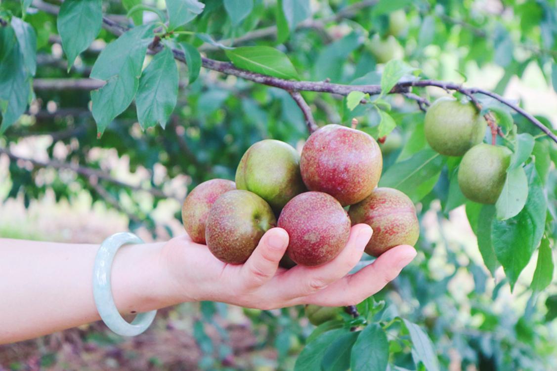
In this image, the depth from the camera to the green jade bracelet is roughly 56.3 cm.
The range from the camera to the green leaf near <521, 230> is 52.4 cm.
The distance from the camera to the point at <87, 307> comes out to 57.1 cm.
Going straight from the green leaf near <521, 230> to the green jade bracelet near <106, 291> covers 29.1 cm.
